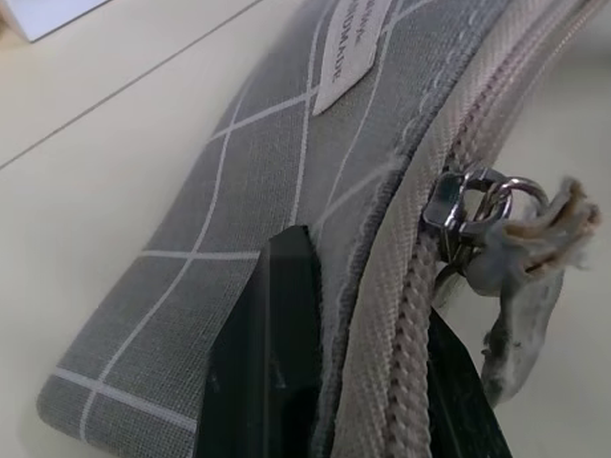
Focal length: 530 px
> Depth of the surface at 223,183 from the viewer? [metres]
0.144 metres
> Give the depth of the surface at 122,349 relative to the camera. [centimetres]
12.4 centimetres
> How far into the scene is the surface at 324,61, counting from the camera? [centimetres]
12.5 centimetres
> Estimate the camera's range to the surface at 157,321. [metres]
0.125 metres
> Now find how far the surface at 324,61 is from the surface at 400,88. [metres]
0.043 metres
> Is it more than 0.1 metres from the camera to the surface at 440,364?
no
